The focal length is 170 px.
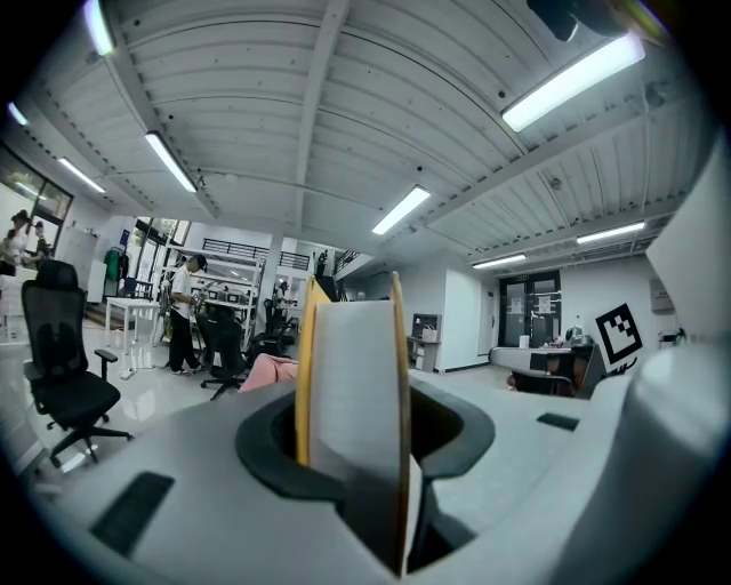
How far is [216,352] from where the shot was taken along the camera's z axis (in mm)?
1386

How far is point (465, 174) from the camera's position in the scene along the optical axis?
1653 mm

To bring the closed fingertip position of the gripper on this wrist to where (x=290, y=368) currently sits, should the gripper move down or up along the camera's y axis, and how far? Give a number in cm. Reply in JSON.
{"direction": "down", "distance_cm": 37.8}

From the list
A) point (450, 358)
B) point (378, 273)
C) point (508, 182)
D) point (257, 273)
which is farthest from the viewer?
point (378, 273)

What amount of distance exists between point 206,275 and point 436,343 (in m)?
4.687

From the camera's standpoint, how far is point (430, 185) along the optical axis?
197.5 cm

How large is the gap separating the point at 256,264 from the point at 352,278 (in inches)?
147.78

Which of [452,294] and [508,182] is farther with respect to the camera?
[452,294]

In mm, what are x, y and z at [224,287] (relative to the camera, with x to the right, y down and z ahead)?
(-2487, -33, 2605)

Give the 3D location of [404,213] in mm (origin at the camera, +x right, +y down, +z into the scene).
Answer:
(523, -960, 2034)

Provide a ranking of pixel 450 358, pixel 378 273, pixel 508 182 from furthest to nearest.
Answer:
pixel 378 273, pixel 450 358, pixel 508 182

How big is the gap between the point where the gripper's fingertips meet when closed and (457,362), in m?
4.498

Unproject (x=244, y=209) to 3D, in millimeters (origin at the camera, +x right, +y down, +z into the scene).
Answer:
(-2291, -1546, 2787)

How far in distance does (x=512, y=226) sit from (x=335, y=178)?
10.092 feet

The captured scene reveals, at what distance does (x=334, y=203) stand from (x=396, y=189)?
3.496 feet

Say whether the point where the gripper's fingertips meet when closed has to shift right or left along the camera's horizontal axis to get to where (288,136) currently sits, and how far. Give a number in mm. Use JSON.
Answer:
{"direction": "left", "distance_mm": 792}

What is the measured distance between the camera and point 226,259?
2.663 metres

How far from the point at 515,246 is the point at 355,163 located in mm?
3495

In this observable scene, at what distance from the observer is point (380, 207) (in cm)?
262.8

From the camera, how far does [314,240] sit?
139.01 inches

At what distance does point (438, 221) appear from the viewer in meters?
2.458

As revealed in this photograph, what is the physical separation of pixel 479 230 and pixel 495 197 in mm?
989

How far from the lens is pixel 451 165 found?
157.9cm

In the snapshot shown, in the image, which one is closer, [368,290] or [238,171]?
[238,171]

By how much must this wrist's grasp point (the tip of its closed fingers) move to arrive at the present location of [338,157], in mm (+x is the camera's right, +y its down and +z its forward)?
(-291, -1576, 1580)

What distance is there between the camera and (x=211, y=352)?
1.358 metres

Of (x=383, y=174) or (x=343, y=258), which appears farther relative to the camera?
(x=343, y=258)
